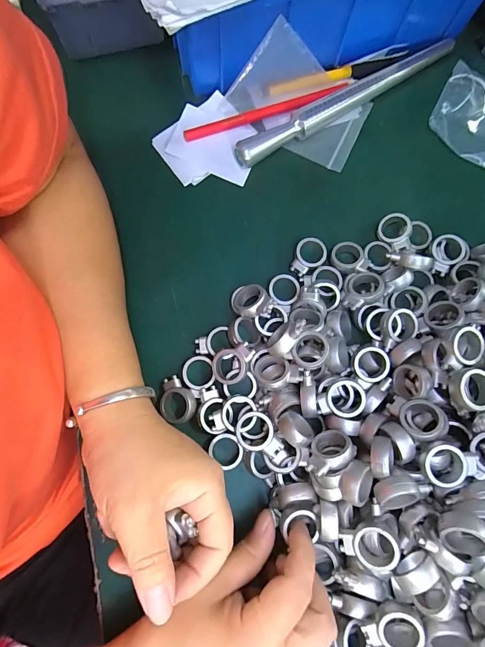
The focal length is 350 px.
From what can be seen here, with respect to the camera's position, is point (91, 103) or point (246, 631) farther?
point (91, 103)

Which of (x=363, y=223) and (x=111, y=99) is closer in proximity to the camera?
(x=363, y=223)

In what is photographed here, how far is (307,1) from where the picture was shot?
255 millimetres

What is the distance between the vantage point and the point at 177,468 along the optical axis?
190 mm

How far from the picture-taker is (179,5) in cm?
22.6

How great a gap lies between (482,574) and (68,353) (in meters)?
0.262

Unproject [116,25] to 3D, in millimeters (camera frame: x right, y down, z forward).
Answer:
(-107, -254, 297)

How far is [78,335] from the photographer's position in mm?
206

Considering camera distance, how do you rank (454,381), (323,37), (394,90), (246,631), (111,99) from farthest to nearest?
1. (111,99)
2. (394,90)
3. (323,37)
4. (454,381)
5. (246,631)

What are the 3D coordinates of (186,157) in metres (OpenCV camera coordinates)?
(-0.049, -0.147, 0.308)

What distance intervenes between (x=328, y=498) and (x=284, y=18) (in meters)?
0.344

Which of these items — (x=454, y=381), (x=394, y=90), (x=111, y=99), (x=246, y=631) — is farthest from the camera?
(x=111, y=99)

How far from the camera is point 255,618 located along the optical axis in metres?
0.185

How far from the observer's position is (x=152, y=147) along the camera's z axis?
310mm

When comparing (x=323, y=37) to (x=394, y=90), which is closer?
(x=323, y=37)

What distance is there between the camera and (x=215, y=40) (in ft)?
0.882

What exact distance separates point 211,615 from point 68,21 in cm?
44.1

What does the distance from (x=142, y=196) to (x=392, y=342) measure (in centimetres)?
23.2

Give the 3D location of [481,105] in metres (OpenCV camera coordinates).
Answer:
(0.216, -0.197, 0.315)

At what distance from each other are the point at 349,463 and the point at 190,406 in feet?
0.373

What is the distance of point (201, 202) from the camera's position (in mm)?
304

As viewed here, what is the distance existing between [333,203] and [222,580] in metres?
0.293

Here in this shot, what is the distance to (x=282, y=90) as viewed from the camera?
1.046 ft
